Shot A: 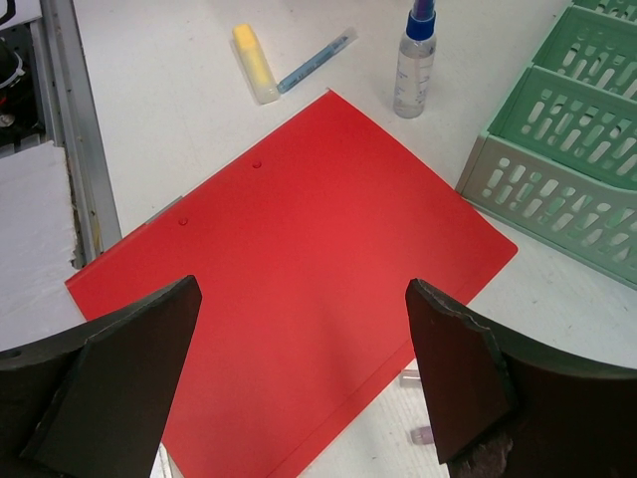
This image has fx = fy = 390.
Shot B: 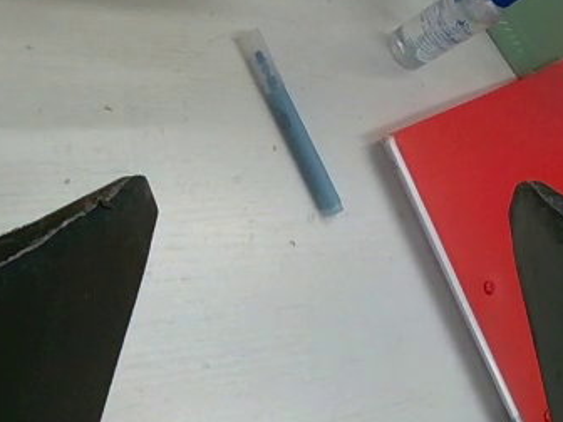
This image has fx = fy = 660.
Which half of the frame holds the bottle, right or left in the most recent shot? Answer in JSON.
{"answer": "right"}
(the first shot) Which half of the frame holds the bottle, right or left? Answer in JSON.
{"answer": "right"}
